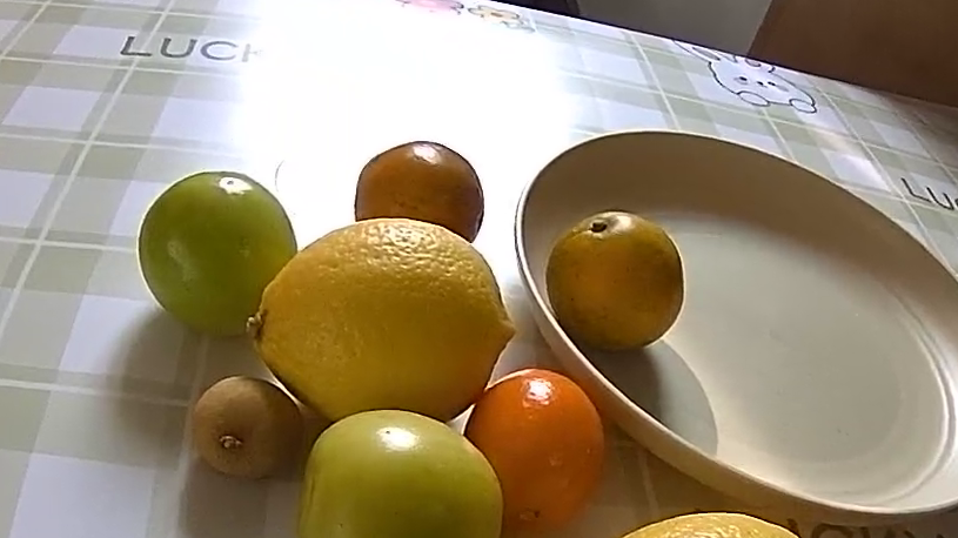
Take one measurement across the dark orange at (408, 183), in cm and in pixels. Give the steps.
Actual size ~ 4.0 cm
Opposite edges: (359, 175), (484, 197)
Size in the image = sqrt((484 - 359)**2 + (197 - 175)**2) = 127 px
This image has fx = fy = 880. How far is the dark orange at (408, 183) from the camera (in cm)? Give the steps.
Depth = focal length * actual size / size in the image = 880 * 4.0 / 127 = 27.7 cm
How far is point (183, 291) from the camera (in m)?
0.217
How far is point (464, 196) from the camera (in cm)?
27.1
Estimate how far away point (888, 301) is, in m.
0.354
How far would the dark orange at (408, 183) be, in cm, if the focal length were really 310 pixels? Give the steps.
Depth = focal length * actual size / size in the image = 310 * 4.0 / 127 = 9.8 cm
